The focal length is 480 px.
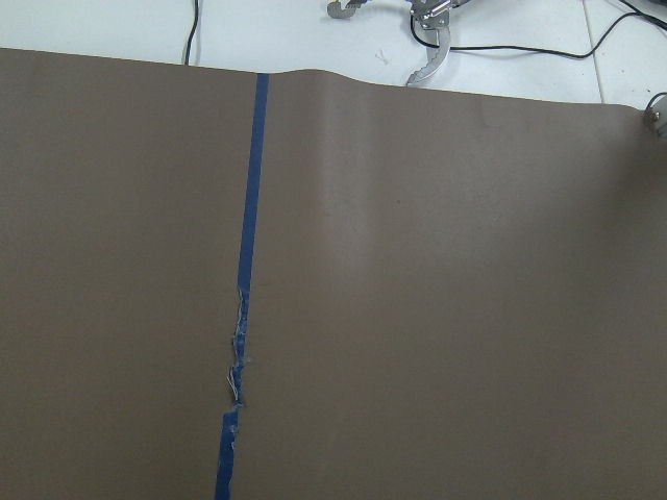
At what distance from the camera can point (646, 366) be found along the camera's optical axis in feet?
1.248

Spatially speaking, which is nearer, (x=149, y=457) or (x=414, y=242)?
(x=149, y=457)

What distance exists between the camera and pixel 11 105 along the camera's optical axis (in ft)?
1.300

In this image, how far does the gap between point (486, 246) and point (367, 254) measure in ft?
0.329

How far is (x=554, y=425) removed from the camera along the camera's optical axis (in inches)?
14.09

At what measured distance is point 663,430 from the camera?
1.196ft

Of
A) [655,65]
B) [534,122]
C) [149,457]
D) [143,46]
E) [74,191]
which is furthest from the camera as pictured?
[655,65]

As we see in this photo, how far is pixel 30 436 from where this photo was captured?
0.318 metres

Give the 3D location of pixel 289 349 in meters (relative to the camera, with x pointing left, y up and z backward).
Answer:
(0.033, -0.071, -0.356)

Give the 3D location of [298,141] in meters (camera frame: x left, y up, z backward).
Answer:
(0.030, 0.096, -0.414)

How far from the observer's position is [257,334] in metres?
0.357

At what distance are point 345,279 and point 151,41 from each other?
38.7 centimetres

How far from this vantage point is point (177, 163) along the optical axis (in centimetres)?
39.6

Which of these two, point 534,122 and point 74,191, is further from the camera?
point 534,122

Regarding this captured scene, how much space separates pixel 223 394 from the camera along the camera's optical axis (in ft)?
1.116

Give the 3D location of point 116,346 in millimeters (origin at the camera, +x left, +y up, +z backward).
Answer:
(154, -66, -343)

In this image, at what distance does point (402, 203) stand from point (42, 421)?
307 millimetres

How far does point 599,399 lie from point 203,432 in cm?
29.3

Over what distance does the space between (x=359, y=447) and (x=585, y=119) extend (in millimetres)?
359

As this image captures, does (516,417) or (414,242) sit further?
(414,242)

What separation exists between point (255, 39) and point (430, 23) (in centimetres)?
21.1

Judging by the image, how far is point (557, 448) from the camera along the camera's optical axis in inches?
13.86

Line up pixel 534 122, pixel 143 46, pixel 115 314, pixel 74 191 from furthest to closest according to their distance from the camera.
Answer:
pixel 143 46 > pixel 534 122 > pixel 74 191 > pixel 115 314
